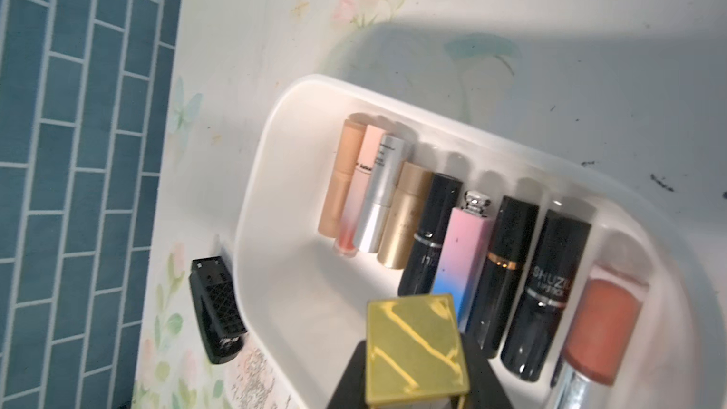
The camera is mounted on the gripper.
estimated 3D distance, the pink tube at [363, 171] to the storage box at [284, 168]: 2.3 inches
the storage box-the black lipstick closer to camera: the black lipstick
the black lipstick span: 3.0 inches
